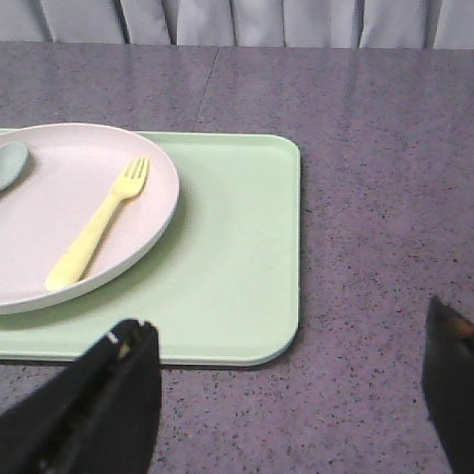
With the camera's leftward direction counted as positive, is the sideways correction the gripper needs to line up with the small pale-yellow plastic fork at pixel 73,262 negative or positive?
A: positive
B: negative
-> A
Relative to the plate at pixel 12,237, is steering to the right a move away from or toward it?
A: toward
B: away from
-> B
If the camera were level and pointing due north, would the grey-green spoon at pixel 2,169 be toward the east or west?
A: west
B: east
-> A
